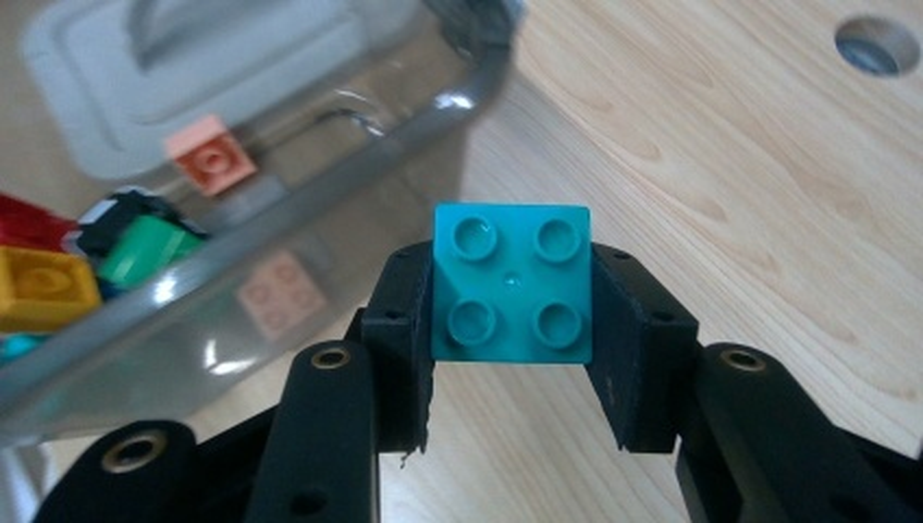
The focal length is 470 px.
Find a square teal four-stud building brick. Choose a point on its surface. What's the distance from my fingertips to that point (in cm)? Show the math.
Where the fingertips would meet: at (498, 288), depth ≈ 11.2 cm
Square teal four-stud building brick: at (510, 249), depth ≈ 10.0 cm
Forward = object depth - fingertip depth = 10.0 - 11.2 = -1.2 cm
Right of the fingertips ≈ 0.2 cm
Down from the fingertips ≈ -0.9 cm
Distance = √(forward² + right² + down²) = √((-1.2)² + 0.2² + (-0.9)²) = 1.5 cm
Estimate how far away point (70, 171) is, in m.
0.285
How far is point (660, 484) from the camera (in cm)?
21.4
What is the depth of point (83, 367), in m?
0.118
